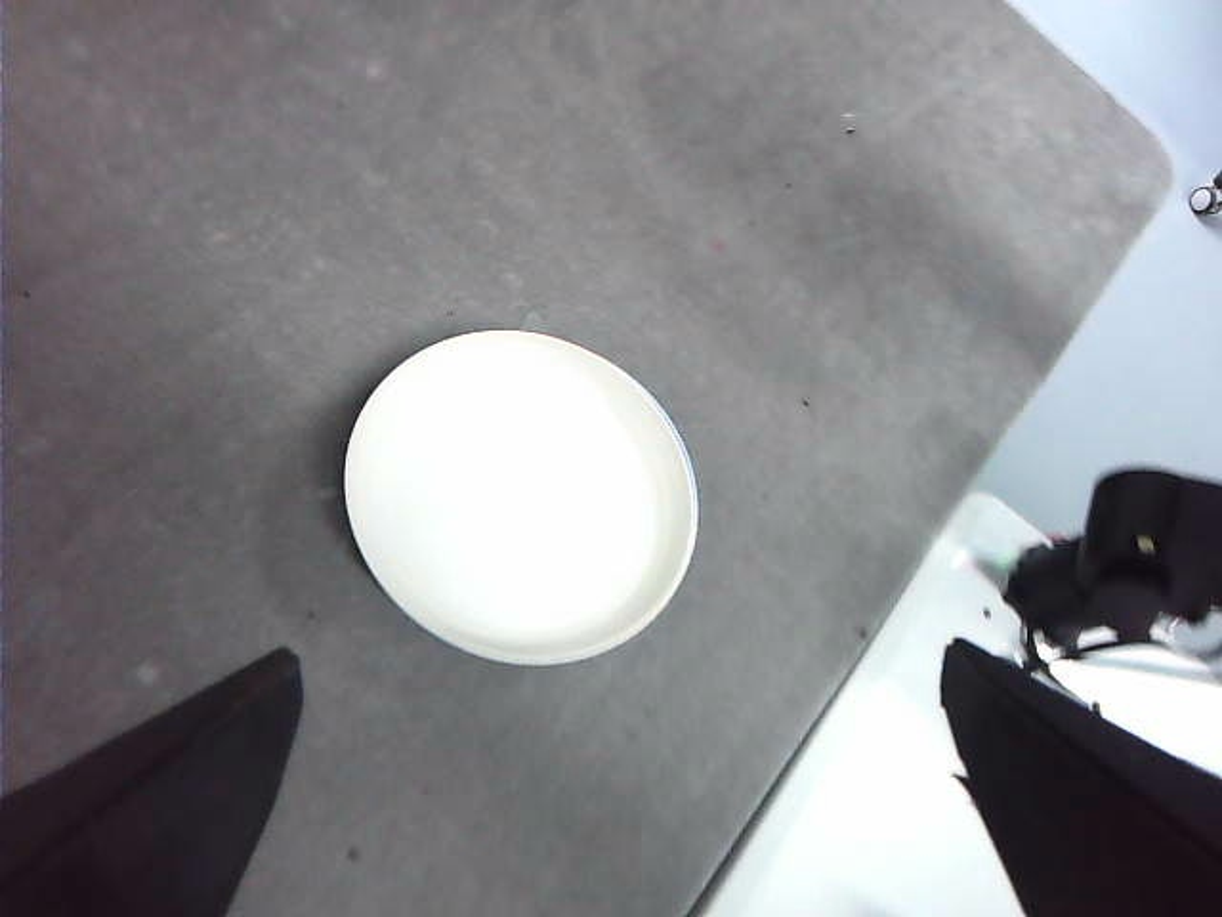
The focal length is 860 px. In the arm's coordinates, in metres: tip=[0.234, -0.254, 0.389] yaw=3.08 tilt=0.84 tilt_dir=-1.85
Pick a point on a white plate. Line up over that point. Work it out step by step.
White plate: pixel (520, 495)
Where the gripper would land: (462, 827)
Offset right in the image ~ 0.019 m
Offset up in the image ~ 0.180 m
Image right, in the arm's axes = (cos(yaw), sin(yaw)) = (cos(3.08), sin(3.08)) = (-0.998, 0.062)
Image up, in the arm's axes = (-sin(yaw), cos(yaw)) = (-0.062, -0.998)
Move = offset right * image right + offset up * image up = 0.019 * (-0.998, 0.062) + 0.180 * (-0.062, -0.998) = (-0.030, -0.178) m
New position = tip + move = (0.234, -0.254) + (-0.030, -0.178) = (0.204, -0.432) m
Distance to move = sqrt((-0.030)**2 + (-0.178)**2) = 0.181 m
Lined up before moving (within 0.02 m)? 0.181 >= 0.02, so no
